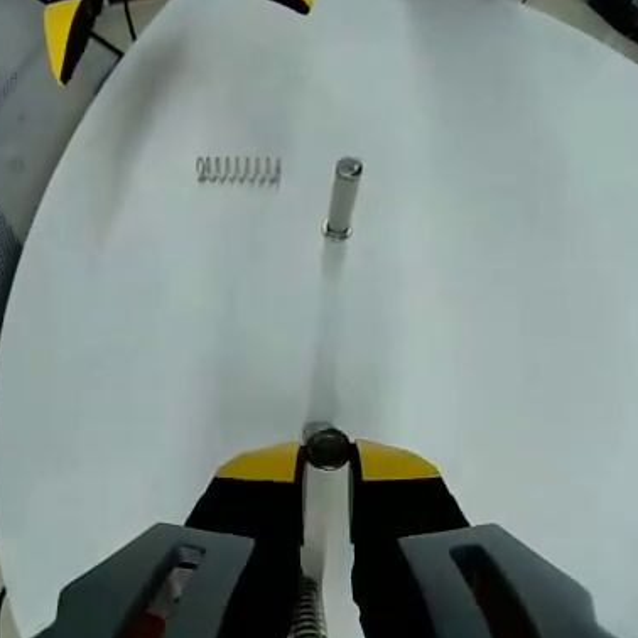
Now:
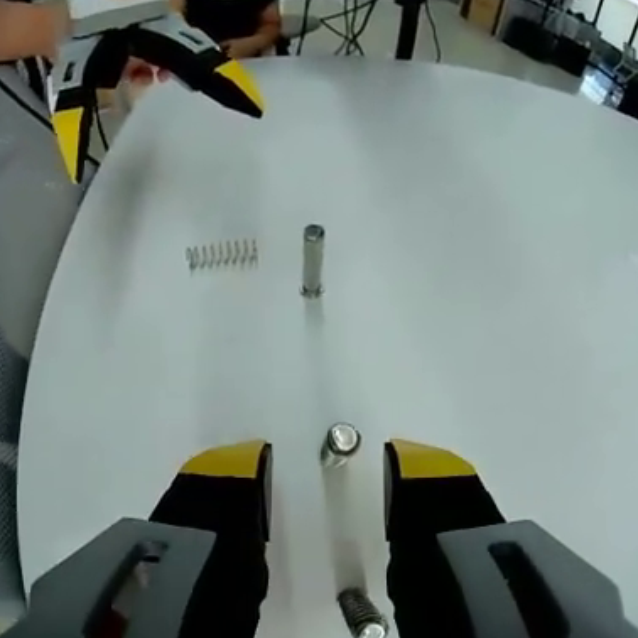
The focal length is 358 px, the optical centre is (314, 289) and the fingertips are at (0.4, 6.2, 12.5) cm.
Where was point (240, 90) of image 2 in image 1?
out of view
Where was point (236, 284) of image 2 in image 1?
[252, 207]
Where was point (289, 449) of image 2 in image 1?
[279, 412]
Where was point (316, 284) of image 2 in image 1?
[343, 225]
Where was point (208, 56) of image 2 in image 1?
out of view
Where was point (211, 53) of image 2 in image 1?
out of view
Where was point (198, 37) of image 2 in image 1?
out of view
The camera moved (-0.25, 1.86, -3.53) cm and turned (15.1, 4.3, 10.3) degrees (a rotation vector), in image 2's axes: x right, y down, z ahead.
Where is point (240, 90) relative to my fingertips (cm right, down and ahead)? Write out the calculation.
Same point in image 1: out of view, so can't triangulate
Depth ≈ 20.4 cm
Right of the camera ≈ -4.8 cm
Down from the camera ≈ -13.0 cm
Offset = (right, down, depth) − fingertips = (-4.8, -13.0, 20.4) − (0.4, 6.2, 12.5) = (-5.2, -19.2, 7.9) cm
Between the fingers? no
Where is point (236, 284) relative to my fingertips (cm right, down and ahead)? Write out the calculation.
Same point in image 1: (252, 207)
Lens distortion: small
Corrected for the turn = (252, 207) rotated by (-15.1, -4.3, -10.3) degrees = (220, 316)
Shift in y = 316 − 284 = 32 px
Pixels from centre = 316 − 289 = 27 px
Depth = (focal length × move down − pixels from centre × move ahead) / shift = (358 × 1.86 − 27 × (-3.53)) / 32 = (665.88 − (-95.31)) / 32 = 761.19 / 32 = 23.8 cm
Right of the camera = (x − centre x) × depth / focal length = (236 − 314) × 23.8 / 358 = -5.2 cm
Down from the camera = (y − centre y) × depth / focal length = (284 − 289) × 23.8 / 358 = -0.3 cm
Offset = (right, down, depth) − fingertips = (-5.2, -0.3, 23.8) − (0.4, 6.2, 12.5) = (-5.6, -6.5, 11.3) cm
Between the fingers? no
